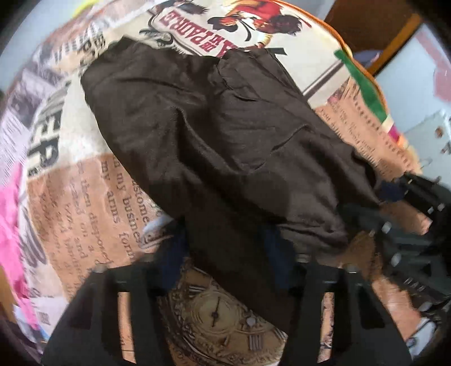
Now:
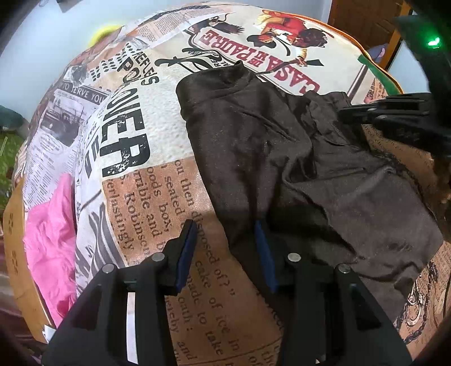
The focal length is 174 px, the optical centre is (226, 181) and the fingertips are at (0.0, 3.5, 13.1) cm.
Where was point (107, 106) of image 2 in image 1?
[47, 100]
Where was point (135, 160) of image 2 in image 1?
[48, 163]
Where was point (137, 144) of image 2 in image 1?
[51, 147]
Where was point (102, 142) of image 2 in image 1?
[30, 144]
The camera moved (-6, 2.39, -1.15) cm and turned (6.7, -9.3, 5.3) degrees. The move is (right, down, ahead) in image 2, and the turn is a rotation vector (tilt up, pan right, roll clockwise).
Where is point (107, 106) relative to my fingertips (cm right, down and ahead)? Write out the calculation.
In image 1: (47, 100)
Lens distortion: too large to triangulate
Depth: about 15.1 cm
Right of the camera: about -13.6 cm
Down from the camera: about -8.6 cm
From the fingertips = (right, down, depth) - fingertips = (-13.6, -8.6, 15.1) - (0.0, 3.5, 13.1) = (-13.6, -12.1, 2.0) cm
Would the fingertips close on that exact spot? no
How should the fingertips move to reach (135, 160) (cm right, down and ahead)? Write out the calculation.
In image 1: (48, 163)
Lens distortion: large, but it has little effect on this depth
Without the rotation = (48, 163) rotated by (-6.7, 9.3, -5.3) degrees = (98, 198)
Parallax in y = 198 - 160 = 38 px
Pixels from centre = 198 - 181 = 17 px
Depth = (focal length * move down - pixels from centre * move ahead) / parallax = (174 * 2.39 - 17 * (-1.15)) / 38 = (415.86 - (-19.55)) / 38 = 435.41 / 38 = 11.5 cm
Right of the camera: about -6.7 cm
Down from the camera: about -1.5 cm
From the fingertips = (right, down, depth) - fingertips = (-6.7, -1.5, 11.5) - (0.0, 3.5, 13.1) = (-6.7, -5.0, -1.6) cm
Would the fingertips close on that exact spot? no
